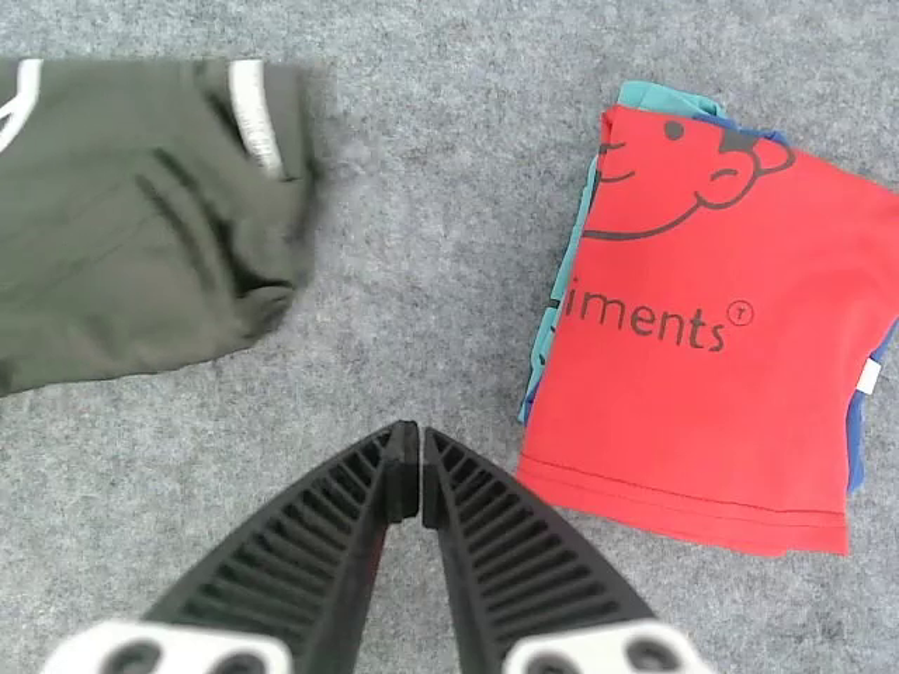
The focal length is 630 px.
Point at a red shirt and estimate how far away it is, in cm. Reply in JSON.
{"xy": [701, 351], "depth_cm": 27.4}
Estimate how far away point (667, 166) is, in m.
0.264
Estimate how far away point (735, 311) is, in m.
0.276
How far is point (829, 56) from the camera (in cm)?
34.7
